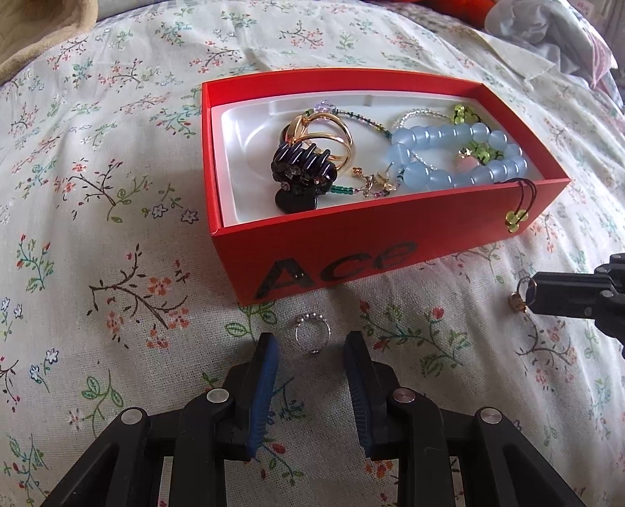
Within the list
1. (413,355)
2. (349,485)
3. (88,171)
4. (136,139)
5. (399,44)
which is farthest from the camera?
(399,44)

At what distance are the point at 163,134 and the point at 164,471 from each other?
0.20m

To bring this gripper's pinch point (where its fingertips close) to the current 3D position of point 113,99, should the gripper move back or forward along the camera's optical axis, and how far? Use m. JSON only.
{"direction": "forward", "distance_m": 0.077}

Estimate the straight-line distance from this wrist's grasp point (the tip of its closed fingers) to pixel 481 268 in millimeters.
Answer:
97

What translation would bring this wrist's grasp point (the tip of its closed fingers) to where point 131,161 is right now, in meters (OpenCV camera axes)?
(-0.117, -0.100, 0.021)

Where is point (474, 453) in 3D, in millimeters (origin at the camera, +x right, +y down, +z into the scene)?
(43, 50, 55)

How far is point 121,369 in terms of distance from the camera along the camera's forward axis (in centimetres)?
9.7

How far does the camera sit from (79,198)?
0.425 ft

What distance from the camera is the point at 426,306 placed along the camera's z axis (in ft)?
0.41

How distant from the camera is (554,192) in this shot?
0.366 feet

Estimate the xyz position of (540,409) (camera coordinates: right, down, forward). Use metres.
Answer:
(0.115, 0.075, 0.097)

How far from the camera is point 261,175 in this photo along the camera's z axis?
0.11 metres

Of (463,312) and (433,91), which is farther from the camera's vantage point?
(433,91)

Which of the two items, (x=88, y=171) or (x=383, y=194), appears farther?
(x=88, y=171)

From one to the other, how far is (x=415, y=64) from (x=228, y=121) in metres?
0.30

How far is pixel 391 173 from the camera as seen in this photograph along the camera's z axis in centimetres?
11.5

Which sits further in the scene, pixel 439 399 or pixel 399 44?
pixel 399 44

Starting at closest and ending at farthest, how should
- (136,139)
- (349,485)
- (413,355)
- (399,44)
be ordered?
1. (349,485)
2. (413,355)
3. (136,139)
4. (399,44)

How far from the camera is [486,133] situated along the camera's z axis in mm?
125

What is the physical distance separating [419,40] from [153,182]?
1.364 feet

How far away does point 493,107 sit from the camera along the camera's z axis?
0.14 metres

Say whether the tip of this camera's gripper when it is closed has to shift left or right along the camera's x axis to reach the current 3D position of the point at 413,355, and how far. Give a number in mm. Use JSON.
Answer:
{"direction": "right", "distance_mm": 44}

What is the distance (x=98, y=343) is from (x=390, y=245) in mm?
133

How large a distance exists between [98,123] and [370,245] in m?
0.25

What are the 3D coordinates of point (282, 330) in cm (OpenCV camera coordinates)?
(-1.3, 2.8, 11.8)

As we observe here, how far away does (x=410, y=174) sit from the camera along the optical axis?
111 millimetres

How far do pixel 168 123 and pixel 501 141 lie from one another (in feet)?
0.71
